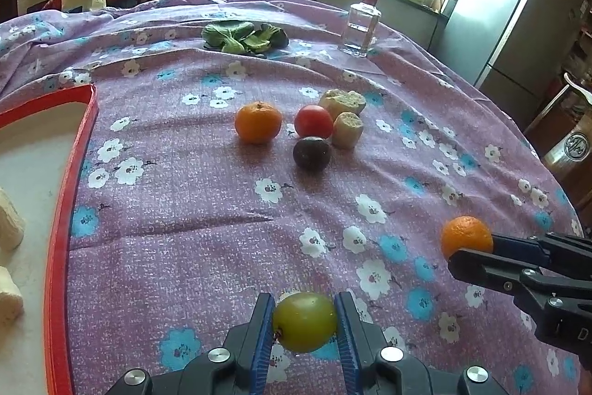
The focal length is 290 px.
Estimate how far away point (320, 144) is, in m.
0.201
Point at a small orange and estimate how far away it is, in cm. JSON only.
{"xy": [257, 121], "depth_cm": 20.1}
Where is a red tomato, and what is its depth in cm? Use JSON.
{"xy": [314, 120], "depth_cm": 21.8}
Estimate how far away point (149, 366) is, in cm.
11.2
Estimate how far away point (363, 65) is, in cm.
38.9
